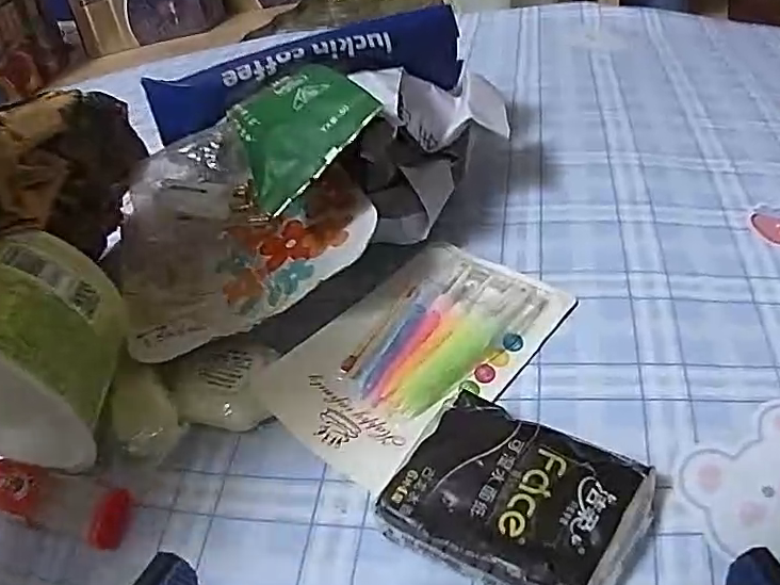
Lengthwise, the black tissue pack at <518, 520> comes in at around 6.6 centimetres.
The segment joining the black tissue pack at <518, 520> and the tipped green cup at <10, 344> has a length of 15.6 centimetres.
